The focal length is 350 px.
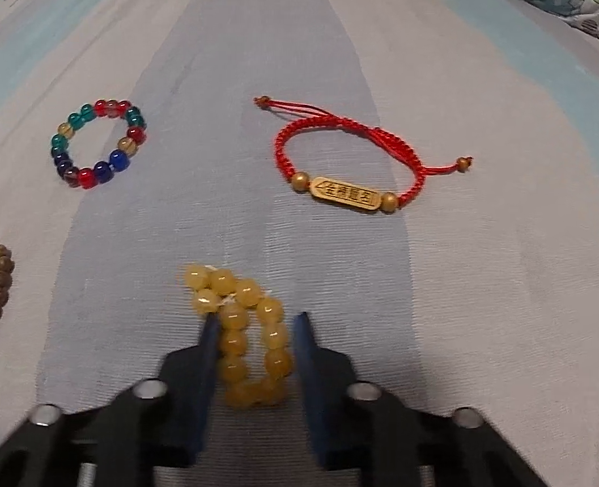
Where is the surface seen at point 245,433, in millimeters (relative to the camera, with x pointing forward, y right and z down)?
(100, -16, 62)

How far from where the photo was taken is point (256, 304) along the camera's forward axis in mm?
121

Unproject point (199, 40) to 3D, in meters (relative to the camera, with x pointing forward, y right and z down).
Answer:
(0.231, -0.075, -0.159)

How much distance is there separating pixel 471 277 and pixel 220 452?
0.372 feet

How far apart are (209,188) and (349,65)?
0.13 metres

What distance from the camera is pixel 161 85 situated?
19.5 centimetres

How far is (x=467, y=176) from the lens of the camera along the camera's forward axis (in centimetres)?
15.6

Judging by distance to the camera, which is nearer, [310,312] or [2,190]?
[310,312]

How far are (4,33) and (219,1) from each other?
393 millimetres

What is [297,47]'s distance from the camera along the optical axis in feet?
0.72

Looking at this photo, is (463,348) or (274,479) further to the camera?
(463,348)

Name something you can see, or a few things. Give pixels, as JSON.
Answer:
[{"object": "yellow bead bracelet", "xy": [253, 337]}]

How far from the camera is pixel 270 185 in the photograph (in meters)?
0.15

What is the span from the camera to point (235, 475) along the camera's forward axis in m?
0.09

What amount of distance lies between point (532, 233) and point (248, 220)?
0.436 ft

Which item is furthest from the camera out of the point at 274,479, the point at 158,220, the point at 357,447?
the point at 158,220

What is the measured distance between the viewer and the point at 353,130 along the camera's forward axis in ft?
0.55

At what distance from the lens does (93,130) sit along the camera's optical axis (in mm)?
172
